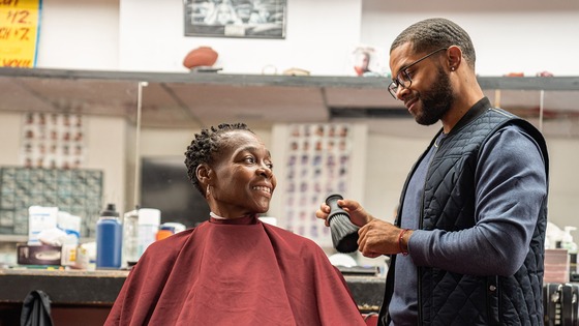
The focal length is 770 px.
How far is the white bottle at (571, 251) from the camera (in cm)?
357.0
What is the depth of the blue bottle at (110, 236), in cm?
346.7
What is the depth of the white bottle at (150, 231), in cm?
373.4
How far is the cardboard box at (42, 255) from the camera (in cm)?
342.0
